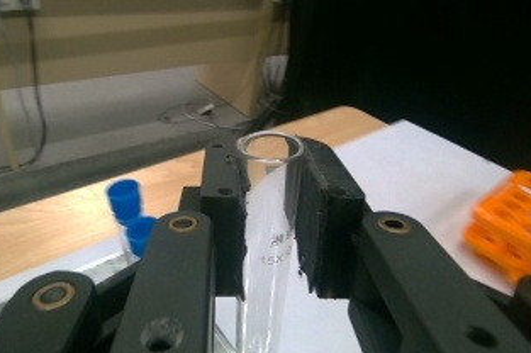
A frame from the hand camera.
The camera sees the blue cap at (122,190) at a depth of 0.177m.
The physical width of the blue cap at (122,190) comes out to 0.014m.
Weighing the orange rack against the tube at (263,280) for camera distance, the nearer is the tube.
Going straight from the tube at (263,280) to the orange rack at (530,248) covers 0.313m.
